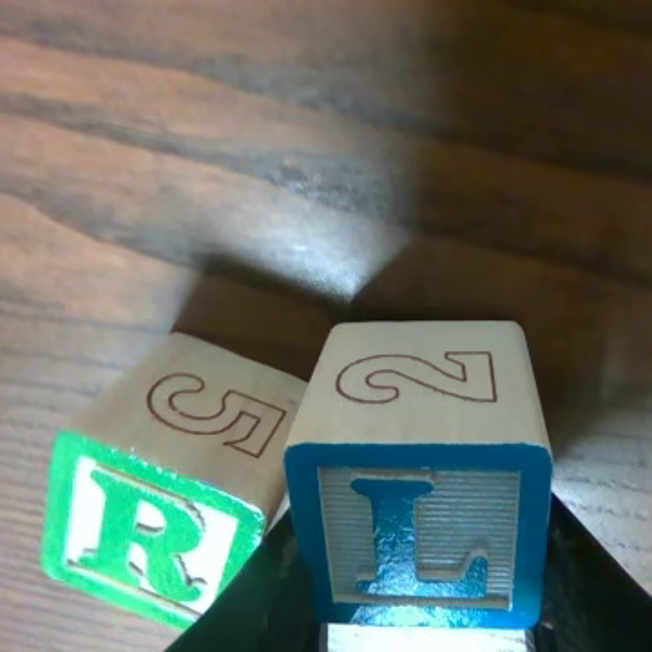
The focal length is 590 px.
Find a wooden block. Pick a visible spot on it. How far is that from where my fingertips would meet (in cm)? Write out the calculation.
Where the fingertips would meet: at (405, 539), depth ≈ 9.5 cm
Wooden block: at (419, 464), depth ≈ 6.8 cm
Ahead = object depth − fingertip depth = 6.8 − 9.5 = -2.7 cm
Right of the fingertips ≈ 0.2 cm
Down from the fingertips ≈ -1.8 cm
Straight-line distance = √(ahead² + right² + down²) = √((-2.7)² + 0.2² + (-1.8)²) = 3.3 cm
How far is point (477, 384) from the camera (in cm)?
7.7
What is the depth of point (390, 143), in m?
0.084
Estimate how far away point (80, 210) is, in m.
0.096
